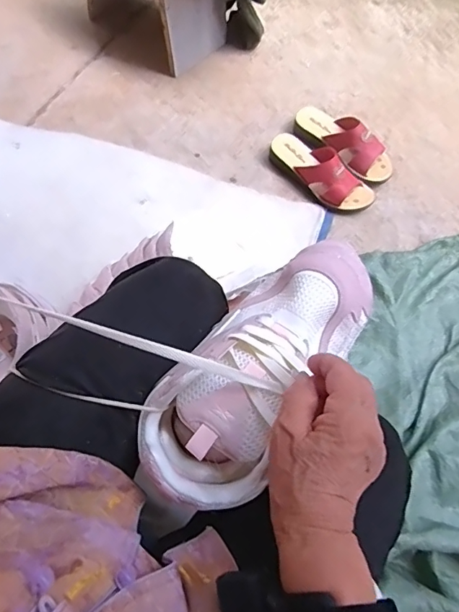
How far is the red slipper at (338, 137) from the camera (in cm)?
95.8
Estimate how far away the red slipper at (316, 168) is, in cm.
92.4
